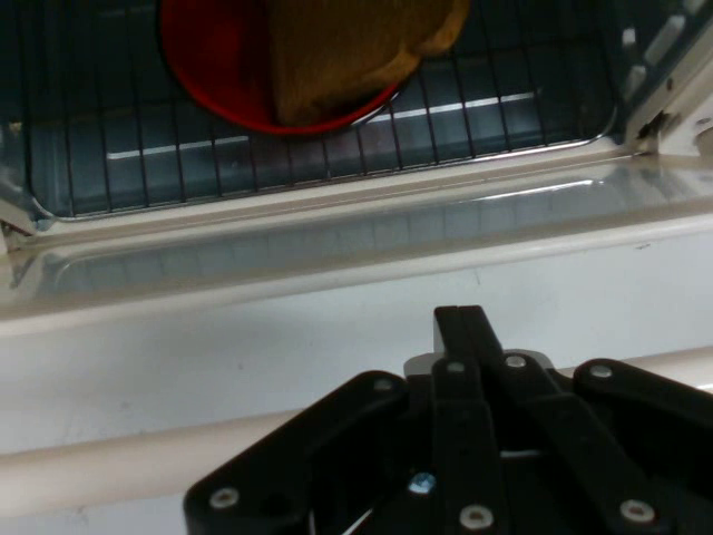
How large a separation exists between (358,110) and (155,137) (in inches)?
7.01

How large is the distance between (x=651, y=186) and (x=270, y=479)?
40.1cm

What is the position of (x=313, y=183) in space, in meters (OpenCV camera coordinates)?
(-0.031, -0.059, 0.475)

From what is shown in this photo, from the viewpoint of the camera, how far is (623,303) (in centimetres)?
45.0

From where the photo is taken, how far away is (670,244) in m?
0.46

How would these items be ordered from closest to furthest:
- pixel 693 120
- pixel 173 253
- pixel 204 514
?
pixel 204 514 → pixel 693 120 → pixel 173 253

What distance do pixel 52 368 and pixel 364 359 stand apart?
0.692ft

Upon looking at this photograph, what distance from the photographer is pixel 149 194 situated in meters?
0.48

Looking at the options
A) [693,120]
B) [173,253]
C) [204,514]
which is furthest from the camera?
[173,253]

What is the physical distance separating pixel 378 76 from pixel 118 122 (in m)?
0.22

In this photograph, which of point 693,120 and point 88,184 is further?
point 88,184

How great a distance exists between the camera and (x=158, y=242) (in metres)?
0.46

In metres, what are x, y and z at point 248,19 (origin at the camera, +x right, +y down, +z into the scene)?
(-0.071, -0.162, 0.444)

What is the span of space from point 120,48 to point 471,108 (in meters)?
0.26

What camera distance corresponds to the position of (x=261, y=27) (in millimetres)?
444

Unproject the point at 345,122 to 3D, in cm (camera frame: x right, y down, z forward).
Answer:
(-0.6, -8.1, 37.8)

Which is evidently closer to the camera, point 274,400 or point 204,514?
point 204,514

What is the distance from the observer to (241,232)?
1.508ft

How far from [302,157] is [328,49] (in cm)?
10.2

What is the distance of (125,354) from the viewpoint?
46.0 cm

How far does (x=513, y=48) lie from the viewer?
48.6 cm

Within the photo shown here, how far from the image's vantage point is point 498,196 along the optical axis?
1.510ft

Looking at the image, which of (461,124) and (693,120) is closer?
(693,120)
